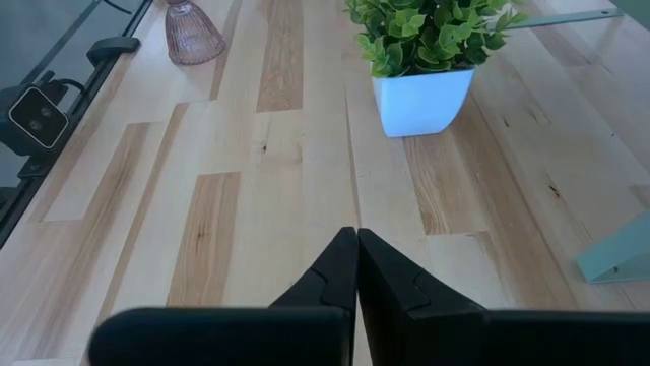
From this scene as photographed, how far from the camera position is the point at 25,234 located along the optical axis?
0.823ft

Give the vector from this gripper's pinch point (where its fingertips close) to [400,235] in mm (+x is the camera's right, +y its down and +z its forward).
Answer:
(41, 15, 117)

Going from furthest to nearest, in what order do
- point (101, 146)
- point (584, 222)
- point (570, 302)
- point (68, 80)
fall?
point (68, 80)
point (101, 146)
point (584, 222)
point (570, 302)

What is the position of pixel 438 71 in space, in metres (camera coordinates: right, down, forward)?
(0.076, -0.077, 0.222)

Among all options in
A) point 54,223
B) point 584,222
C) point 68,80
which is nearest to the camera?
point 584,222

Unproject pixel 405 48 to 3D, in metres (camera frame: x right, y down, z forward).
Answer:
(0.052, -0.089, 0.213)

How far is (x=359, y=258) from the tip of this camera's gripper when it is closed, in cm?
2.6

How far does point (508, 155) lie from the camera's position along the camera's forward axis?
260mm

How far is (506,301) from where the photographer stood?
0.639ft

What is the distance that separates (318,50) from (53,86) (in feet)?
0.87

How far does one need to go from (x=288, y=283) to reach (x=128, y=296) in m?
0.11

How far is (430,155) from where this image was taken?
266mm

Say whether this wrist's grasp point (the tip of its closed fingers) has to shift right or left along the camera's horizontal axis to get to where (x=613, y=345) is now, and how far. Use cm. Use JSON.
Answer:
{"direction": "right", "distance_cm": 2.1}

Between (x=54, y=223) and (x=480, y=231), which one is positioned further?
(x=54, y=223)

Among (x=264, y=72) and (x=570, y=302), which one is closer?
(x=570, y=302)

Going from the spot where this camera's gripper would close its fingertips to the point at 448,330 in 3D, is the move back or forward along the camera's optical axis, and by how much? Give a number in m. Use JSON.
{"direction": "back", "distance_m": 0.066}

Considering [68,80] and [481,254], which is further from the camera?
[68,80]

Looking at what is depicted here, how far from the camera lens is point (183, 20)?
0.36 metres

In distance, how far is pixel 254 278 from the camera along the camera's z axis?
0.710ft

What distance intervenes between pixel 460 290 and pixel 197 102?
0.950 ft

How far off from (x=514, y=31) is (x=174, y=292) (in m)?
0.42

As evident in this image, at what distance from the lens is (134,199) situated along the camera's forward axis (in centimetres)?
26.3

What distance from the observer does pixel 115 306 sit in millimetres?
212

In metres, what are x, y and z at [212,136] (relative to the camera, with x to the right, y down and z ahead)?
(-0.103, -0.045, 0.300)

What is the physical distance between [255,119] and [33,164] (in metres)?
0.20

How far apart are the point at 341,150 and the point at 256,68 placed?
0.16 m

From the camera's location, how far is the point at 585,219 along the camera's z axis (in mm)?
222
